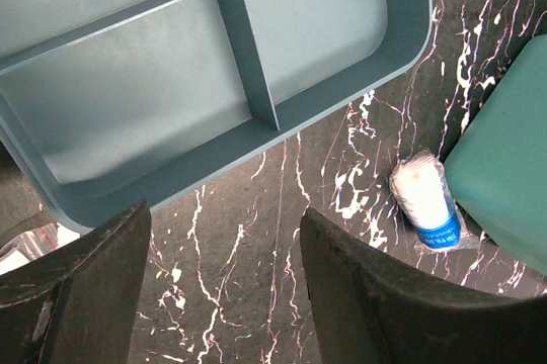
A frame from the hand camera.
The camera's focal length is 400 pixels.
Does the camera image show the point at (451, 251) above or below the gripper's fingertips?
below
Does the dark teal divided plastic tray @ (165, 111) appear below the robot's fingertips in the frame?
no
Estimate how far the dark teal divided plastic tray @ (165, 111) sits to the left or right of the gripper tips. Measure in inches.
left: 1.1
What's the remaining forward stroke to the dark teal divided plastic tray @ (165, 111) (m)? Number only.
0.059
